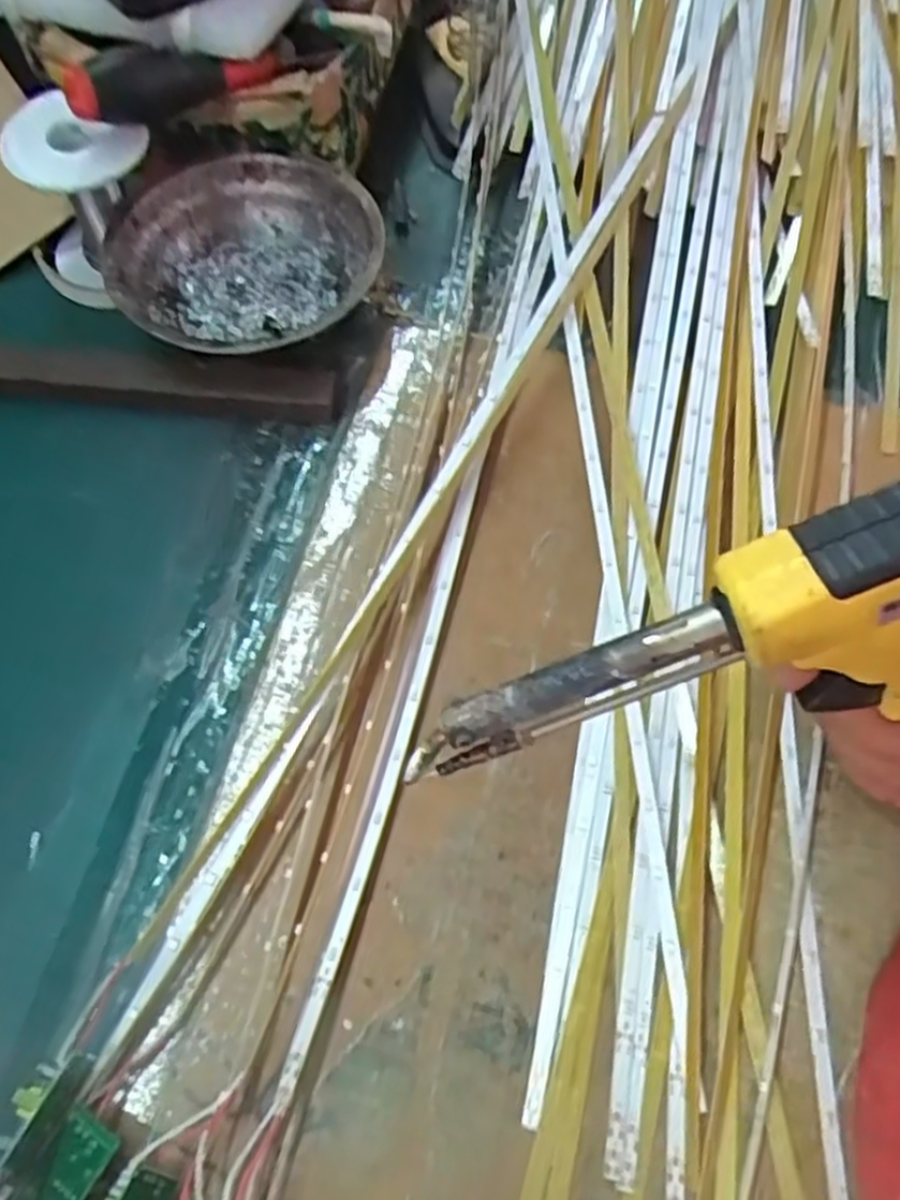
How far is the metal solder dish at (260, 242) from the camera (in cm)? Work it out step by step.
Edges: (101, 254), (384, 254)
Physical size ≈ 13.9 cm
Size in the image = 384 - 101 = 283 px
Focal length ≈ 850 px
Depth = focal length × physical size / size in the image = 850 × 13.9 / 283 = 41.7 cm
